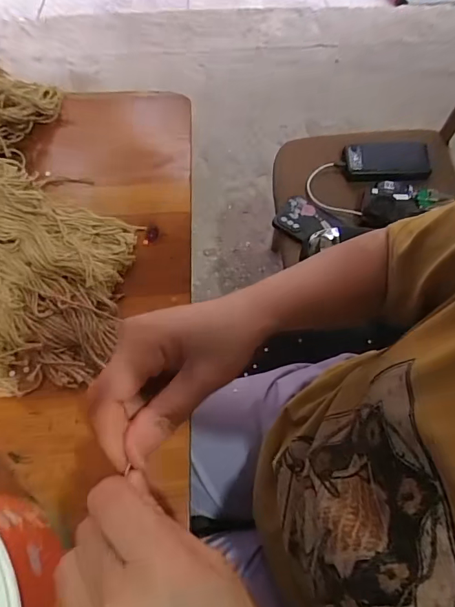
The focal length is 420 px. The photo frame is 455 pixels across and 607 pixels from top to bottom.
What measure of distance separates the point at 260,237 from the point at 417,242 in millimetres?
887

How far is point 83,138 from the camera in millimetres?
461

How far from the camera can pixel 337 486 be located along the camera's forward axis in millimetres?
332

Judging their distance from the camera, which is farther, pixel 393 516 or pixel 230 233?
pixel 230 233

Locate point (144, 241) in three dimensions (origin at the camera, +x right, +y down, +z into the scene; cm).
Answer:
(-7.9, -5.9, 40.5)

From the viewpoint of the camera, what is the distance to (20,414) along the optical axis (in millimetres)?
345

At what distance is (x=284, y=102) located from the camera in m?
1.366

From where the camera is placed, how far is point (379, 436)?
285mm

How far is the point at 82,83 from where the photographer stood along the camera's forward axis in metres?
1.436

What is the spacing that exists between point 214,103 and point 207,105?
0.083 ft

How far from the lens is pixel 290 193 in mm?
855

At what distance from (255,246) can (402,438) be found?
0.963 m

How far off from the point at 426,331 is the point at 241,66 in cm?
143.3

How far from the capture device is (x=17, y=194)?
374mm

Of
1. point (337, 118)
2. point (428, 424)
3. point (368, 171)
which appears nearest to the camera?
point (428, 424)

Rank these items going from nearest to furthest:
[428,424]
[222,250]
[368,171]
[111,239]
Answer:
[428,424] → [111,239] → [368,171] → [222,250]

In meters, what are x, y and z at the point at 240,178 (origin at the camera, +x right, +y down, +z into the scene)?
(0.037, -0.370, 1.260)

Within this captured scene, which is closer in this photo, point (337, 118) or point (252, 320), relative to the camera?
point (252, 320)

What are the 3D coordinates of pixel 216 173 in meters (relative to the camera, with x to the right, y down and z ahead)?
(-0.031, -0.384, 1.249)

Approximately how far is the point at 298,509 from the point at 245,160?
1.091 metres

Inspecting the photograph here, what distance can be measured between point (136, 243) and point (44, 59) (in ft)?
4.536

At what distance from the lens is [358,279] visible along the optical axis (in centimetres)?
35.4

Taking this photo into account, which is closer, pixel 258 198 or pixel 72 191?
pixel 72 191
